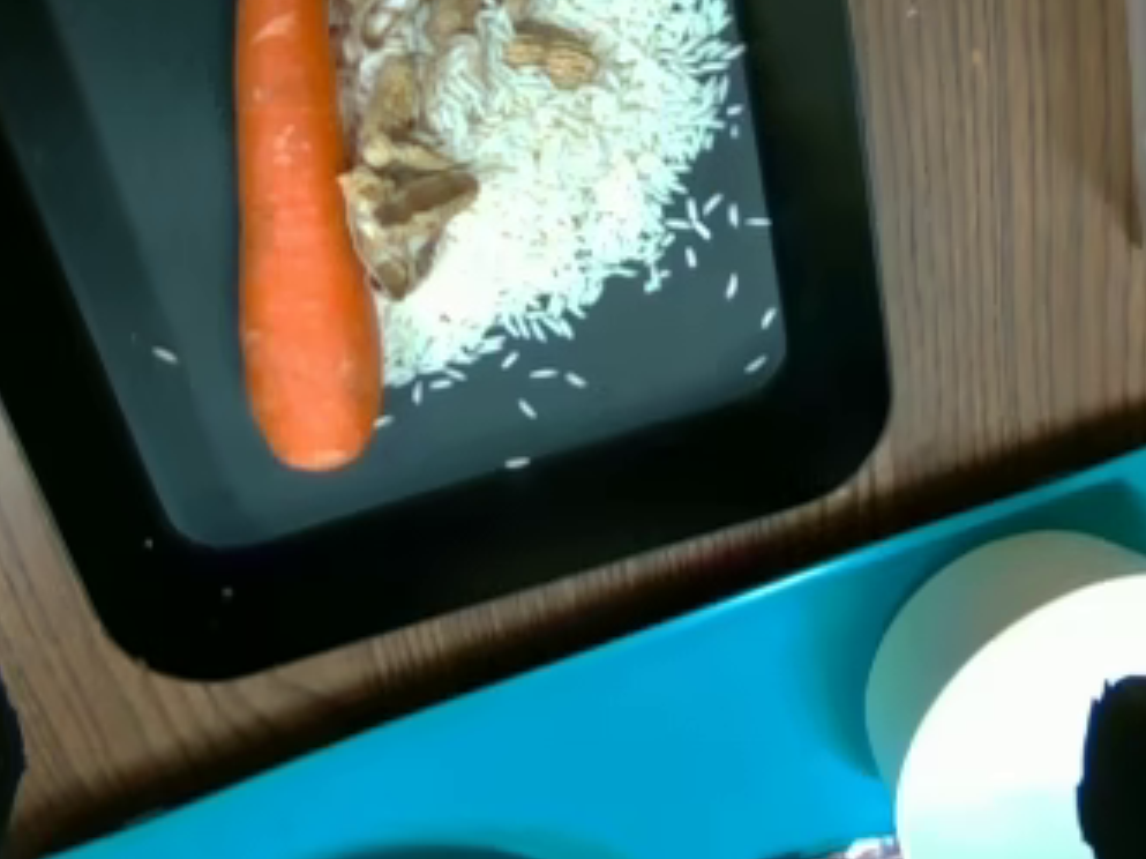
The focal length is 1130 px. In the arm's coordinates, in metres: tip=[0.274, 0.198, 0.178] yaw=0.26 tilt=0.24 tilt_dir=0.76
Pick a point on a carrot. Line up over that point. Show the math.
Carrot: pixel (309, 306)
Spot straight below the gripper: (391, 235)
Gap right in the image ≈ -0.017 m
Gap up in the image ≈ -0.015 m
Image right, in the arm's axes = (cos(yaw), sin(yaw)) = (cos(0.26), sin(0.26)) = (0.966, 0.257)
Image up, in the arm's axes = (-sin(yaw), cos(yaw)) = (-0.257, 0.966)
Move = gap right · image right + gap up · image up = -0.017 · (0.966, 0.257) + (-0.015) · (-0.257, 0.966) = (-0.013, -0.019) m
New position = tip + move = (0.274, 0.198) + (-0.013, -0.019) = (0.261, 0.179) m
Length of the move = √((-0.013)² + (-0.019)²) = 0.023 m
Already lined up (within 0.02 m)? 0.023 ≥ 0.02, so no
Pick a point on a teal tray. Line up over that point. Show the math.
Teal tray: pixel (656, 767)
Spot straight below the gripper: (391, 235)
Gap right in the image ≈ 0.076 m
Gap up in the image ≈ -0.177 m
Image right, in the arm's axes = (cos(yaw), sin(yaw)) = (cos(0.26), sin(0.26)) = (0.966, 0.257)
Image up, in the arm's axes = (-sin(yaw), cos(yaw)) = (-0.257, 0.966)
Move = gap right · image right + gap up · image up = 0.076 · (0.966, 0.257) + (-0.177) · (-0.257, 0.966) = (0.119, -0.151) m
New position = tip + move = (0.274, 0.198) + (0.119, -0.151) = (0.393, 0.047) m
Length of the move = √(0.119² + (-0.151)²) = 0.192 m
Already lined up (within 0.02 m)? 0.192 ≥ 0.02, so no
